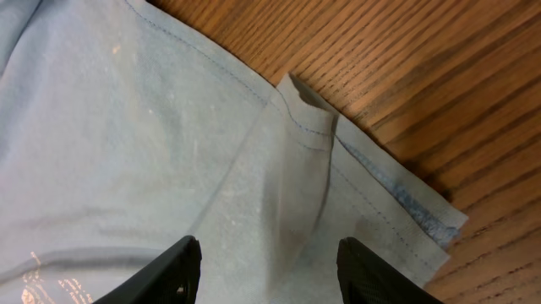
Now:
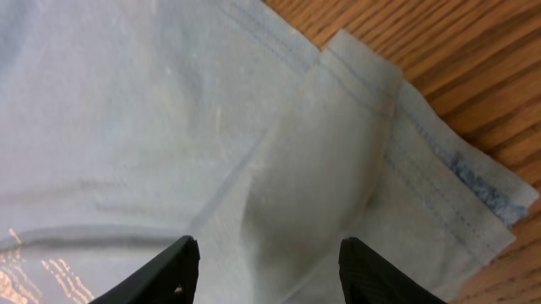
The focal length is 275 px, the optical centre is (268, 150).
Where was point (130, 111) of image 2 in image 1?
[123, 146]
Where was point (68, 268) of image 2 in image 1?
[80, 286]
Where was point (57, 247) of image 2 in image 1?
[69, 267]
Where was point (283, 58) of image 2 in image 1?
[245, 97]
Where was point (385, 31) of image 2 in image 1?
[330, 70]
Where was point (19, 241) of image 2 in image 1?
[39, 263]
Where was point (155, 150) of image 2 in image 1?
[145, 180]
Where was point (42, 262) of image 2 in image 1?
[58, 281]
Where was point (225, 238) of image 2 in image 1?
[208, 258]
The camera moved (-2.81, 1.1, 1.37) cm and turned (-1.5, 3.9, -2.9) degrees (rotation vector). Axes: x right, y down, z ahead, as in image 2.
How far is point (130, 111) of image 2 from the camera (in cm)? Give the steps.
Same point in image 1: (123, 146)
Lens distortion: small
With the camera's turn undone = (123, 146) rotated by (1.5, -3.9, 2.9) degrees = (99, 130)
Disparity in x = 99 - 130 = -31 px
Pixels from centre = 99 - 268 = -169 px
Depth = (focal length * move right - pixels from centre * move ahead) / disparity = (275 * (-2.81) - (-169) * 1.37) / (-31) = (-772.75 - (-231.53)) / (-31) = -541.22 / (-31) = 17.5 cm
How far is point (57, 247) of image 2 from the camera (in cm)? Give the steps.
Same point in image 1: (69, 267)
Lens distortion: small
With the camera's turn undone = (69, 267) rotated by (1.5, -3.9, 2.9) degrees = (35, 254)
Disparity in x = 35 - 57 = -22 px
Pixels from centre = 35 - 268 = -233 px
Depth = (focal length * move right - pixels from centre * move ahead) / disparity = (275 * (-2.81) - (-233) * 1.37) / (-22) = (-772.75 - (-319.21)) / (-22) = -453.54 / (-22) = 20.6 cm
